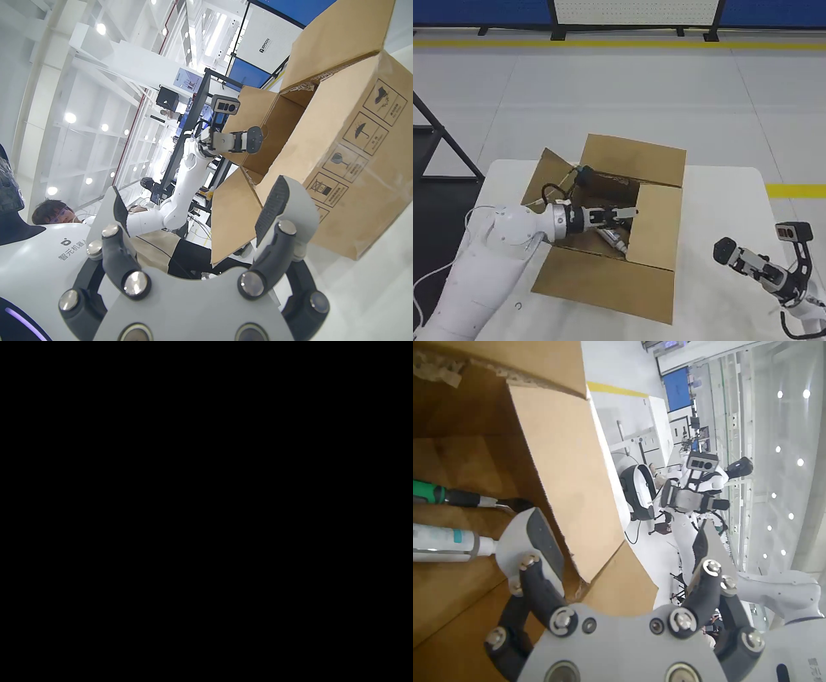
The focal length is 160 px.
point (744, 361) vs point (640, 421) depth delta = 78.8 inches
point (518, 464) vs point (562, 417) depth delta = 4.0 inches
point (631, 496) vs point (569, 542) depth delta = 67.5 inches
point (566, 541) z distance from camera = 7.0 inches
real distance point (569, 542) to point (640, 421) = 138.9 inches
